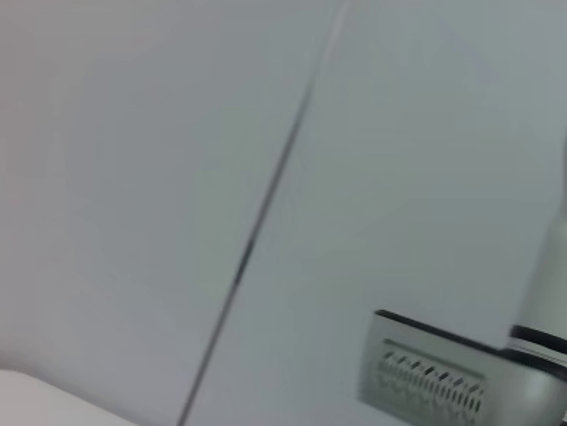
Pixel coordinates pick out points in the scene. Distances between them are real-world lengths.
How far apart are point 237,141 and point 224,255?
0.347 ft

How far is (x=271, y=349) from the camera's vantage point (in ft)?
2.678

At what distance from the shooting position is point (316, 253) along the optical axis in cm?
80.8

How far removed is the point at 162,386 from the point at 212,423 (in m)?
0.060

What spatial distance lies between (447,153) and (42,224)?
38.8 centimetres

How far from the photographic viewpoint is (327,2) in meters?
0.801

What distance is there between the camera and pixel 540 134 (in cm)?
76.8

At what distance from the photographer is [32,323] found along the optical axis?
0.860m

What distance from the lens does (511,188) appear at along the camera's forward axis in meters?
0.773

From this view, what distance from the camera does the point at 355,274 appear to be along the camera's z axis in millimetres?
801

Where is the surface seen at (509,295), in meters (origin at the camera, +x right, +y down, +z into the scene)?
(0.199, 0.073, 0.775)

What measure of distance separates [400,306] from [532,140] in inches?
7.31

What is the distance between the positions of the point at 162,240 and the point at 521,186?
332 millimetres

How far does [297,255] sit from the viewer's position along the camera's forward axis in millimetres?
811

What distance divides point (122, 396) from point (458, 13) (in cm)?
46.7

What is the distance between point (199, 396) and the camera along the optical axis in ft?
2.720

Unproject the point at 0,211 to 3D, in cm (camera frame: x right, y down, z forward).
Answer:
(-27.2, -0.1, 86.7)

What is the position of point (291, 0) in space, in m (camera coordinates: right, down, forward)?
(0.007, -0.191, 0.808)
